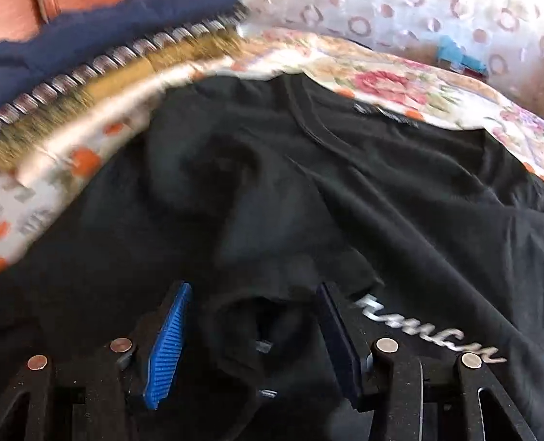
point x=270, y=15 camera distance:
1.768 m.
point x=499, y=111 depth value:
0.703 m.
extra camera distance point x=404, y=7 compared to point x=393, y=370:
1.274 m.
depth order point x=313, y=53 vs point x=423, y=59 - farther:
Point x=423, y=59.
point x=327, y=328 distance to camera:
0.093 m.
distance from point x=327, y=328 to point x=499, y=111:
0.997 m.
